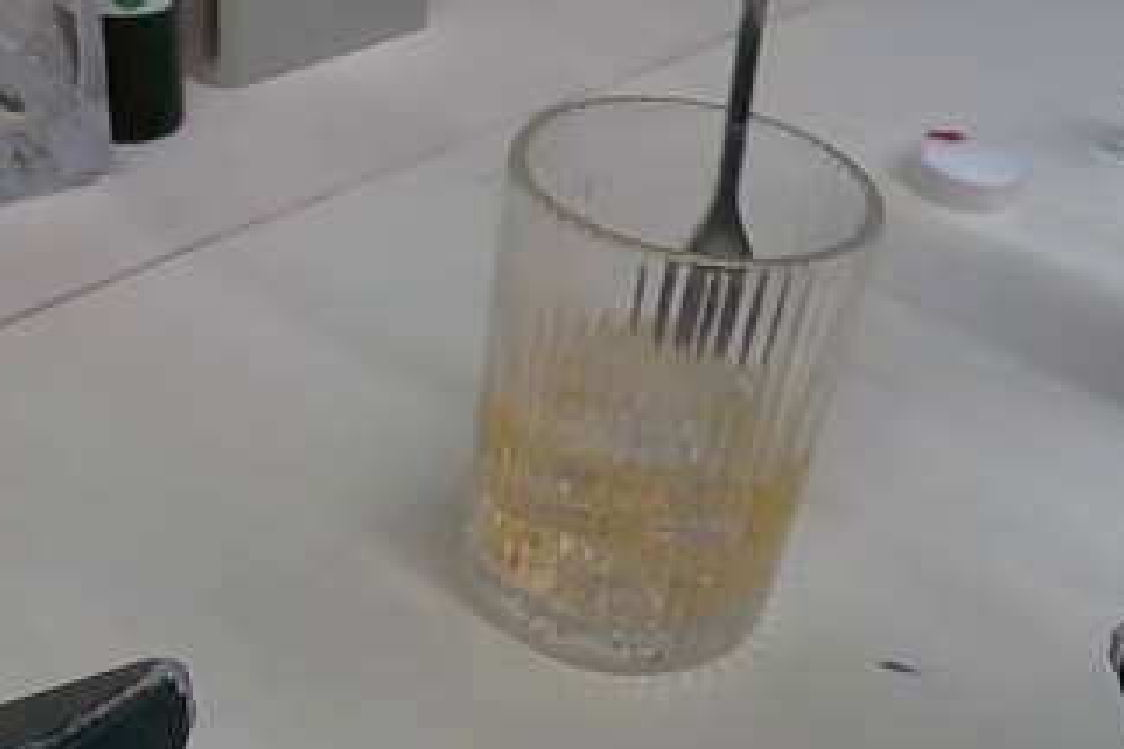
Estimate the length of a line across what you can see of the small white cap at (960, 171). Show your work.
Real size ≈ 3.7 cm
Opposite edges: (916, 152), (1016, 196)
Apparent size = √((1016 − 916)² + (196 − 152)²) = 109 px
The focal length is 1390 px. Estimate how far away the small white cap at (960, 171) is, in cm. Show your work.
Depth = focal length × real size ÷ apparent size = 1390 × 3.7 ÷ 109 = 47.2 cm
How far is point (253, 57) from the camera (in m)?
0.475
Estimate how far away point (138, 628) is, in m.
0.281
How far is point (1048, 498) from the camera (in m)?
0.347
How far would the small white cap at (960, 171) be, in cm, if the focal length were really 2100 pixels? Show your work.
Depth = focal length × real size ÷ apparent size = 2100 × 3.7 ÷ 109 = 71.3 cm
